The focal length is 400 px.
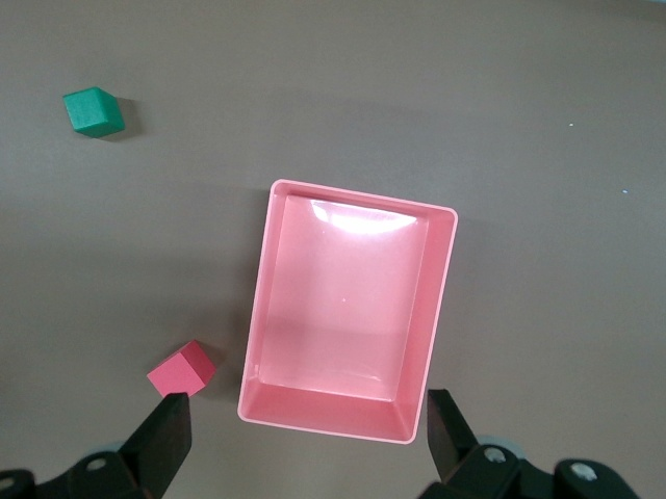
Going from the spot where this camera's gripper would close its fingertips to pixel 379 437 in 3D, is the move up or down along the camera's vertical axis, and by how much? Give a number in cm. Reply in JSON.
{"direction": "down", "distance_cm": 19.2}

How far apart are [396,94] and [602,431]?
2.071 feet

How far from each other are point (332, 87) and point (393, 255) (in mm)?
264

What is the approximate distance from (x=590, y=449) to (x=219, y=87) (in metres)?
0.817

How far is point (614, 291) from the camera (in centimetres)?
62.7

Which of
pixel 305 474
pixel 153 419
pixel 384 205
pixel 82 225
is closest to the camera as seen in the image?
pixel 153 419

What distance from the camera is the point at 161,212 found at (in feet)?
1.972

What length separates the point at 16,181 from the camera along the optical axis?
591 mm

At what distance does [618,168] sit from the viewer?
23.97 inches

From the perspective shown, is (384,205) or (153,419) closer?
(153,419)

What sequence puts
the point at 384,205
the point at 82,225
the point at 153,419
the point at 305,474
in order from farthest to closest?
the point at 305,474, the point at 82,225, the point at 384,205, the point at 153,419

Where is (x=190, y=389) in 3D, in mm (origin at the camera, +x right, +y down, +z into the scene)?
(-202, 194, 561)

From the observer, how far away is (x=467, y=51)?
588 mm

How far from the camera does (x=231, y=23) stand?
57.7 cm

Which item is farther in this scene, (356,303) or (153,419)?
(356,303)

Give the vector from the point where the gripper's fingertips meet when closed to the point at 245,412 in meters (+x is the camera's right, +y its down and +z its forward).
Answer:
(-0.110, 0.155, 0.371)

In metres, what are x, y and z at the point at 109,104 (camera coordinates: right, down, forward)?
(-0.316, -0.206, 0.559)

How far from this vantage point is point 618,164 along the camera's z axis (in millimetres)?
608

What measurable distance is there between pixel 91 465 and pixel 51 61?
0.674 meters

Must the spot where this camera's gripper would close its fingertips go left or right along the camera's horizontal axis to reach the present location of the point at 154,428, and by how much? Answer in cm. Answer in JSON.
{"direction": "left", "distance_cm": 4.4}

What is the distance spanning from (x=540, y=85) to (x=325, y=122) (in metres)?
0.326

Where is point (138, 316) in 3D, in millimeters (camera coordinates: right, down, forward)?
(-302, 101, 615)

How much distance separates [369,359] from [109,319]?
0.406m

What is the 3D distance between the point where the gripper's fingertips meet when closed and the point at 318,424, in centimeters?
42.2

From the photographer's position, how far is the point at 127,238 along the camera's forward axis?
23.77 inches

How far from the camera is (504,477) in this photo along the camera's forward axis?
9.5 cm
